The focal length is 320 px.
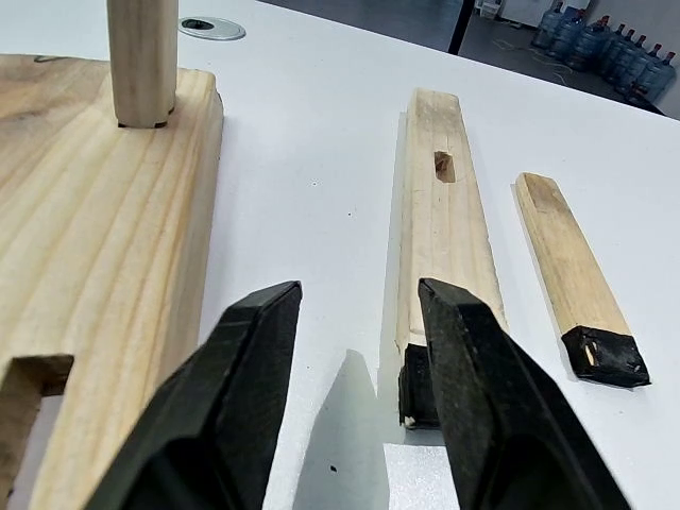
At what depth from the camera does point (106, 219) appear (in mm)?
105

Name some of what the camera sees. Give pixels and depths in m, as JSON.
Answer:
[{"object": "short crossbar", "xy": [567, 260], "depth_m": 0.168}]

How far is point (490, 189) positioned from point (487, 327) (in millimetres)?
167

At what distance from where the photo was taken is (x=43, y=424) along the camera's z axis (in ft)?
0.284

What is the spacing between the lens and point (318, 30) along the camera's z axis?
35.0 centimetres

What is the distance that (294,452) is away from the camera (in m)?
0.097

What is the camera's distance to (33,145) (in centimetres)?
12.1

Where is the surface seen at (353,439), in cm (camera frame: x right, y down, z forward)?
(0.0, 5.4, 10.3)

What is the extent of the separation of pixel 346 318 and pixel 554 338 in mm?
93

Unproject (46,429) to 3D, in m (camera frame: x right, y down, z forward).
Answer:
(-0.083, 0.043, 0.086)

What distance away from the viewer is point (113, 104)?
0.145m

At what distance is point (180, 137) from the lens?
0.139 metres

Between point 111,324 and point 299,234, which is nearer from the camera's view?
point 111,324

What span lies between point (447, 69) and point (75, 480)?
1.340 ft

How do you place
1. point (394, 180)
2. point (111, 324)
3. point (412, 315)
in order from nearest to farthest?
point (111, 324) < point (412, 315) < point (394, 180)

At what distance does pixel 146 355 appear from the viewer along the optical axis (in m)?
0.083

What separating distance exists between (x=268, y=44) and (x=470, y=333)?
0.340 metres

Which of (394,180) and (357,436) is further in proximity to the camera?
(394,180)
